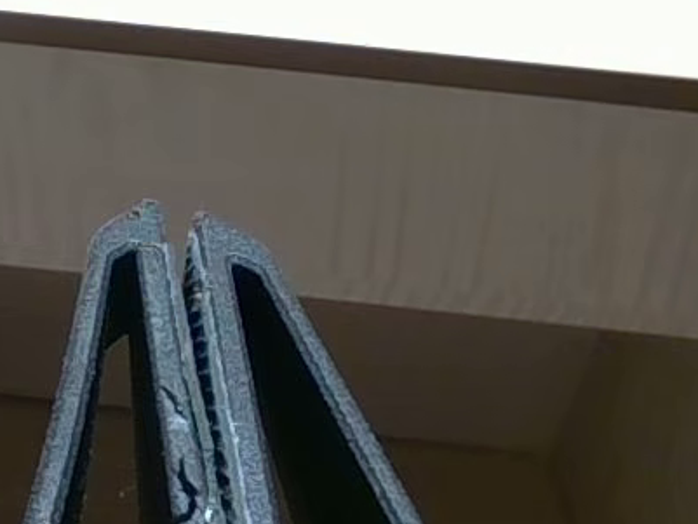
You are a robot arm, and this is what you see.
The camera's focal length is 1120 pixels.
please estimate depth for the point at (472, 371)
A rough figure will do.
142 centimeters

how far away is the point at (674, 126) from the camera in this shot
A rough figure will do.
64 centimeters

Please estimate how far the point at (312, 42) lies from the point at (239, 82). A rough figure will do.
4 centimeters

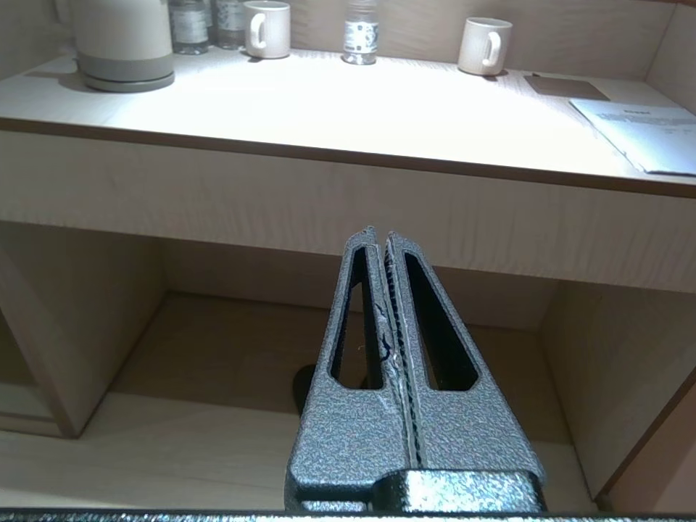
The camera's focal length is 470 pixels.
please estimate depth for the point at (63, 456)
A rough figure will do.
103 centimeters

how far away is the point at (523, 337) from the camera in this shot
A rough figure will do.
140 centimeters

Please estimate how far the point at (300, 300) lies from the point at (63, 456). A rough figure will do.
71 centimeters

